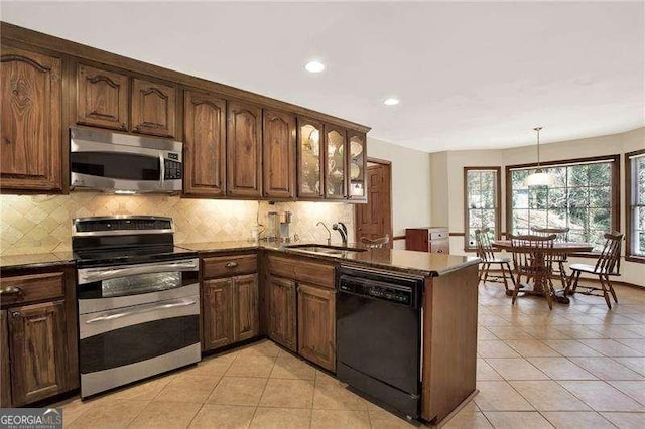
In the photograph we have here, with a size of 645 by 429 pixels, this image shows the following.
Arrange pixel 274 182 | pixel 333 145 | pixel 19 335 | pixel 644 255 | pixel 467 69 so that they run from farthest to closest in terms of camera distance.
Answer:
pixel 644 255 → pixel 333 145 → pixel 274 182 → pixel 467 69 → pixel 19 335

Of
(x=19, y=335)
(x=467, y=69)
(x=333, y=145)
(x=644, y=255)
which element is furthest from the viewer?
(x=644, y=255)

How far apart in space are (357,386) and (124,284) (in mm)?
1745

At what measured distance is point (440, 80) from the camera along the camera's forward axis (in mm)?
2975

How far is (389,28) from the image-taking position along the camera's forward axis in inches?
83.7

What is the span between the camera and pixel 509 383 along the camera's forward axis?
236 cm

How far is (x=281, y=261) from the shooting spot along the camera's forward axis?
113 inches

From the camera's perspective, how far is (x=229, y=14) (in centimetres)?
196

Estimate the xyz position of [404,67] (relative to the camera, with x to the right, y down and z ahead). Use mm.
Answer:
(679, -1212, 2705)

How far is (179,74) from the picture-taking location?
2781 mm

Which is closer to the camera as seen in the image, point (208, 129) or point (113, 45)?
point (113, 45)

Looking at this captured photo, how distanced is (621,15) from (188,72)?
3061 mm

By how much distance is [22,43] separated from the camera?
7.13ft

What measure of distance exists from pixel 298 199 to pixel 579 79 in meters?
2.92

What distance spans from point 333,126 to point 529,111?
7.79 feet

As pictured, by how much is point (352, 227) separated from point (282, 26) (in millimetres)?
3141

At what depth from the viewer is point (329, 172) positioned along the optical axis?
4.04 m

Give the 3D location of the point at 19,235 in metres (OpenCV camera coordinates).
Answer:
(-2.22, 0.15, 2.40)

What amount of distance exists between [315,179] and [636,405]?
10.5ft

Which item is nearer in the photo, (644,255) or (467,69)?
(467,69)

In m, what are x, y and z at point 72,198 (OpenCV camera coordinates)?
(-2.01, -0.13, 2.63)

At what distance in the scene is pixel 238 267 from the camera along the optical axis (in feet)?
9.64

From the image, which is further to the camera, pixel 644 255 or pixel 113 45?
pixel 644 255
